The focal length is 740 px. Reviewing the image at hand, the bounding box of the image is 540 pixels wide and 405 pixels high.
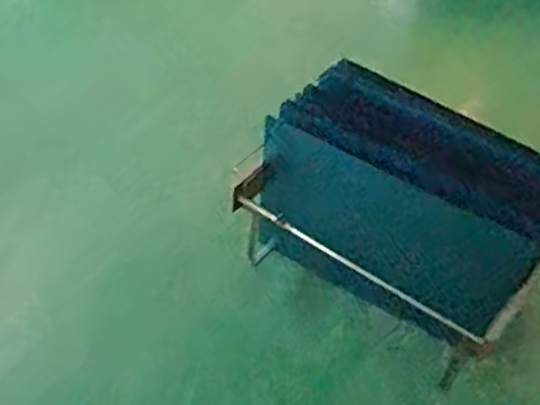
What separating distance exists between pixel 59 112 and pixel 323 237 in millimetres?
906

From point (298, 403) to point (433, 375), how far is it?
335 millimetres

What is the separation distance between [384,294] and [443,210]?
253 millimetres

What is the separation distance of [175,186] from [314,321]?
58.4 cm

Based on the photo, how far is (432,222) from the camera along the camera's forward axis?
5.679ft

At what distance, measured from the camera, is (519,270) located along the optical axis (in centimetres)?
161.1

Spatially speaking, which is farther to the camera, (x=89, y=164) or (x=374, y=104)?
(x=89, y=164)

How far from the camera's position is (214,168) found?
2450 mm

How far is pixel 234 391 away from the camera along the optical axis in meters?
1.726

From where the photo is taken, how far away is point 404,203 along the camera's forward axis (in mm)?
1779

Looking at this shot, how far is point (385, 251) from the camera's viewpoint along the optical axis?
1782mm

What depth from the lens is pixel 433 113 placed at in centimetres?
178.4

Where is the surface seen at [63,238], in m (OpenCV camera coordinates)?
(-0.568, 0.100, 2.041)

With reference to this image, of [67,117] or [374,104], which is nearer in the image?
[374,104]

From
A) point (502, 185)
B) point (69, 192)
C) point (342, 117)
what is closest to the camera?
point (502, 185)

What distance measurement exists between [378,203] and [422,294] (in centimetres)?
24.6

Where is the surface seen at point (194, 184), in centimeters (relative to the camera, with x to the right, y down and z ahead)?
(-21.7, -5.2, 213.7)

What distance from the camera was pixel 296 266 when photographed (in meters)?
1.867

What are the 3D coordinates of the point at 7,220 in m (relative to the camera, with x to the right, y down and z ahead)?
(-0.737, 0.051, 2.086)

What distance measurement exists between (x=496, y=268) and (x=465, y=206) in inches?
6.37

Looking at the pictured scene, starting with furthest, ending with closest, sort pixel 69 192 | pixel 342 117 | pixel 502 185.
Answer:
pixel 69 192, pixel 342 117, pixel 502 185

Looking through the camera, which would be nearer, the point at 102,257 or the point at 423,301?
the point at 423,301

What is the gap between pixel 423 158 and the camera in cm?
177.8
